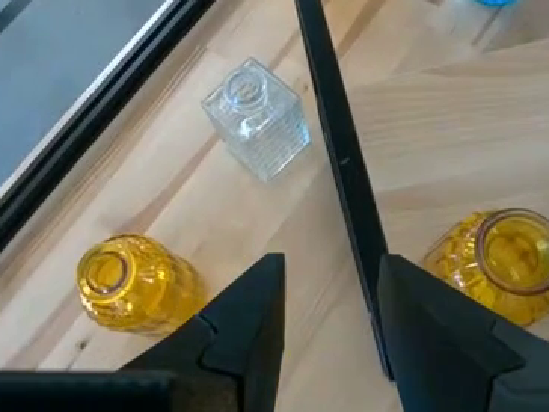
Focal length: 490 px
**Question:** Slicing the image top to bottom at a point between the yellow vase at x=138, y=284 and the small amber vase at x=496, y=257, would the small amber vase at x=496, y=257 be in the left or right half?
**Answer:** Right

**Question:** In the camera view, does sliding the small amber vase at x=496, y=257 away from the yellow vase at x=138, y=284 mean moving it right or left?
**Answer:** Right

